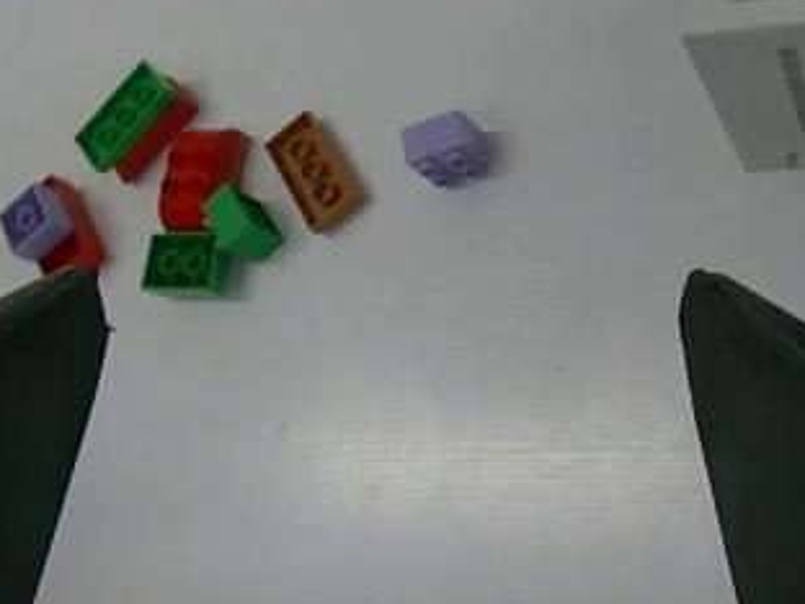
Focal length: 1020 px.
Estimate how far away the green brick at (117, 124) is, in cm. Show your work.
Actual size: about 6.6 cm
Edges: (88, 158), (162, 75)
Apparent size = sqrt((162 - 88)^2 + (158 - 75)^2) = 111 px
Distance = focal length * actual size / apparent size = 1020 * 6.6 / 111 = 60.6 cm
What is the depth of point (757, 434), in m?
0.116
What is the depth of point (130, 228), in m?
0.590
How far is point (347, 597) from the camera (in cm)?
45.7
